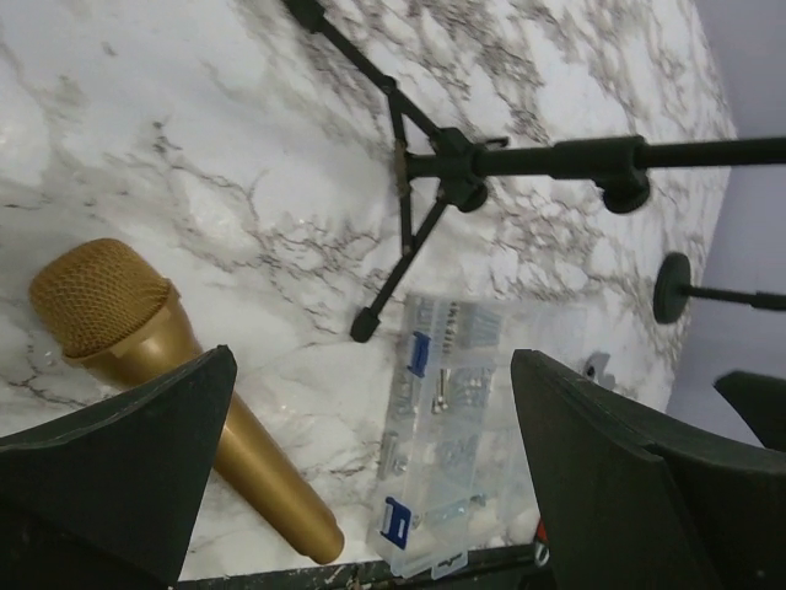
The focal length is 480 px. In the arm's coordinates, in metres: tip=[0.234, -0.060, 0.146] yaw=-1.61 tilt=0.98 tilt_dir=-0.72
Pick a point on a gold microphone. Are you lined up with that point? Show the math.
Gold microphone: pixel (116, 316)
Spot straight below the gripper: (204, 305)
Gap right in the image ≈ -0.051 m
Gap up in the image ≈ 0.009 m, ignoring height (the point only appears below the landing spot because of the viewpoint)
Image right, in the arm's axes = (cos(yaw), sin(yaw)) = (cos(-1.61), sin(-1.61)) = (-0.039, -0.999)
Image up, in the arm's axes = (-sin(yaw), cos(yaw)) = (0.999, -0.039)
Move = gap right · image right + gap up · image up = -0.051 · (-0.039, -0.999) + 0.009 · (0.999, -0.039) = (0.011, 0.051) m
Goal = tip + move = (0.234, -0.060) + (0.011, 0.051) = (0.245, -0.009) m
Length of the move = √(0.011² + 0.051²) = 0.052 m
Lined up (within 0.02 m)? 0.052 ≥ 0.02, so no
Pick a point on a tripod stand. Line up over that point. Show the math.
Tripod stand: pixel (615, 162)
Spot straight below the gripper: (204, 305)
Gap right in the image ≈ 0.118 m
Gap up in the image ≈ 0.067 m
Image right, in the arm's axes = (cos(yaw), sin(yaw)) = (cos(-1.61), sin(-1.61)) = (-0.039, -0.999)
Image up, in the arm's axes = (-sin(yaw), cos(yaw)) = (0.999, -0.039)
Move = gap right · image right + gap up · image up = 0.118 · (-0.039, -0.999) + 0.067 · (0.999, -0.039) = (0.062, -0.120) m
Goal = tip + move = (0.234, -0.060) + (0.062, -0.120) = (0.296, -0.180) m
Length of the move = √(0.062² + (-0.120)²) = 0.135 m
Lined up before the move (within 0.02 m)? 0.135 ≥ 0.02, so no
